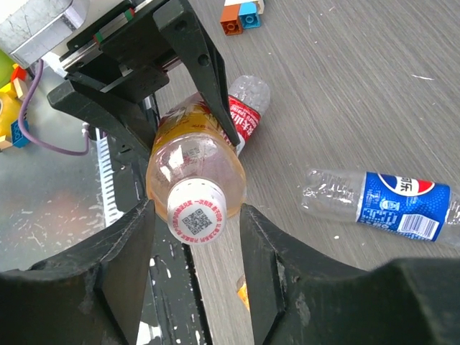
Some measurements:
Q1. In a depth visualization where nearer surfaces are drawn brighter, which would appear darker, the white cap at <196, 206> or the Pepsi bottle at <425, 210>?
Options: the white cap | the Pepsi bottle
A1. the Pepsi bottle

Q2. If the Pepsi bottle at <425, 210> and the white cap at <196, 206> are sorted by x with reverse=False, which ends up last, the white cap at <196, 206> or the Pepsi bottle at <425, 210>?
Options: the white cap | the Pepsi bottle
A2. the Pepsi bottle

Q3. Moving from the white cap at <196, 206> to the Pepsi bottle at <425, 210>, does the horizontal pixel coordinate increase?
Options: yes | no
A3. yes

Q4. Applying a synthetic depth-of-field filter focused right near the lens, which would lose more detail, the Pepsi bottle at <425, 210> or the white cap at <196, 206>?
Options: the Pepsi bottle | the white cap
A4. the Pepsi bottle

